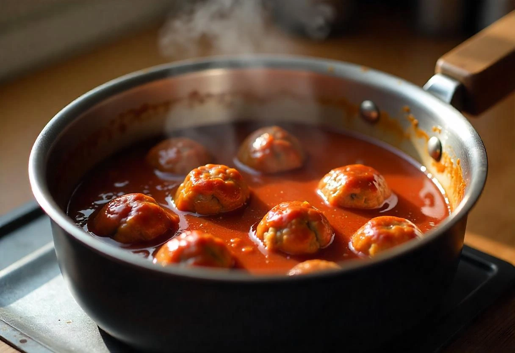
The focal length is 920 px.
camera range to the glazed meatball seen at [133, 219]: 17.5 in
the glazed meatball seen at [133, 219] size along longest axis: 1.7 in
